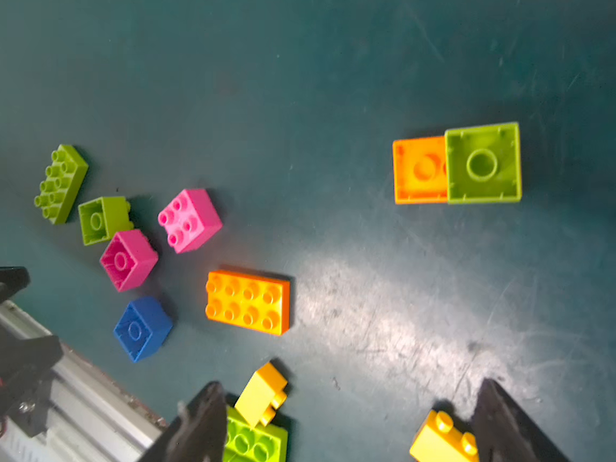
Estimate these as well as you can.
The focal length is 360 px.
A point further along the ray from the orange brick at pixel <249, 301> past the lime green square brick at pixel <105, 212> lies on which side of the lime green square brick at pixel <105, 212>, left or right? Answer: left
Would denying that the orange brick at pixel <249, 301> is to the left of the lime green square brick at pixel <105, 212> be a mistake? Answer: no
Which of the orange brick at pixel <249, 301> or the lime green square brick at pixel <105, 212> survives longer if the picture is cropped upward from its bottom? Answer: the lime green square brick
